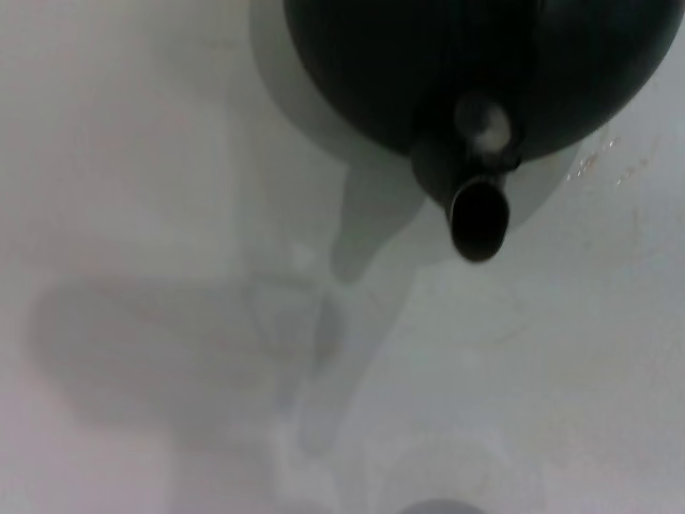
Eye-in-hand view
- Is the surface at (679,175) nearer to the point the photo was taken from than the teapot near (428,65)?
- No.
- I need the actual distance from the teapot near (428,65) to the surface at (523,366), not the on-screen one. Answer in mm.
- The distance separating the teapot near (428,65) and the surface at (523,366) is roughly 112 mm.
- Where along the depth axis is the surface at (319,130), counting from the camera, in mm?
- The surface at (319,130) has a depth from the camera of 257 mm.
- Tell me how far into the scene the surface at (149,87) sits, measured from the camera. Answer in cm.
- In this image, the depth of the surface at (149,87) is roughly 26.3 cm.
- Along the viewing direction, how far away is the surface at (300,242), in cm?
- The surface at (300,242) appears at a camera distance of 24.5 cm.
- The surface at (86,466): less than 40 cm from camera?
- Yes.
